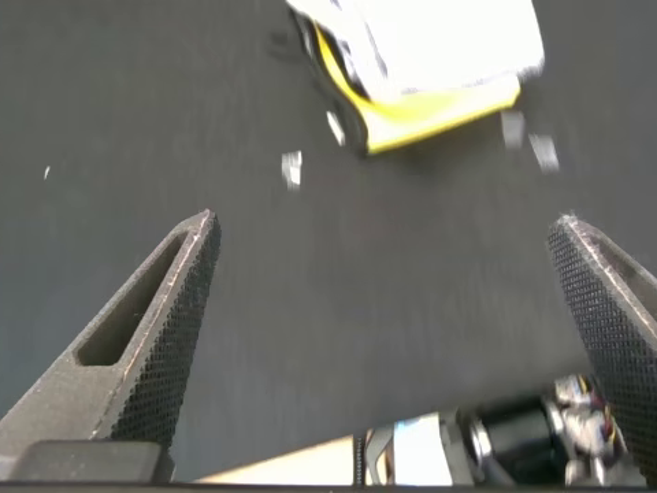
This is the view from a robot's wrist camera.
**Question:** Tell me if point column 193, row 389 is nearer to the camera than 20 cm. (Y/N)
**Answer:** N

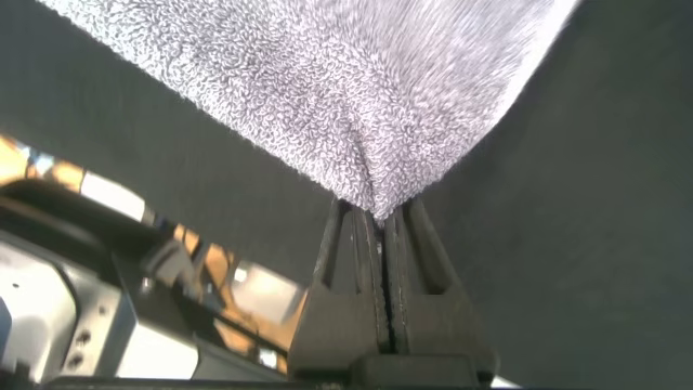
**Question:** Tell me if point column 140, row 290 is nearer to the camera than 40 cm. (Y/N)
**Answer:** Y

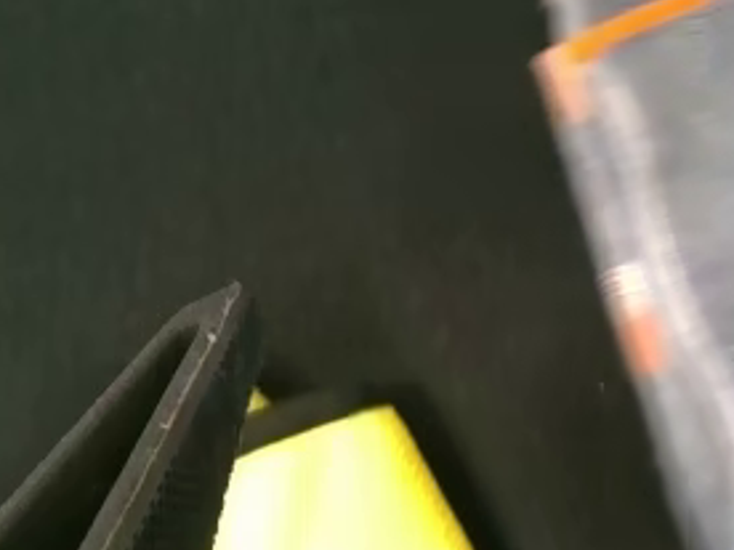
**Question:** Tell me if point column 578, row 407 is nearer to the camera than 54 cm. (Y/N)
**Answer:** Y

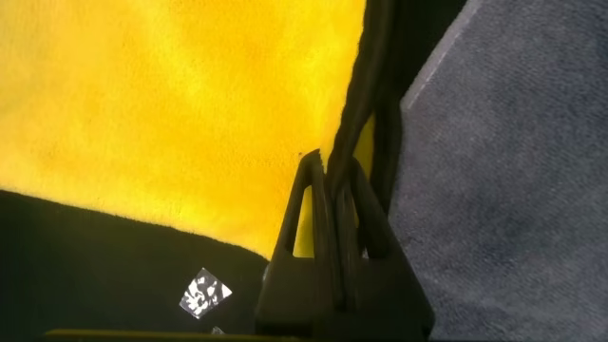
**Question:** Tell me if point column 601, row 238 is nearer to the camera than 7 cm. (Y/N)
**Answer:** N

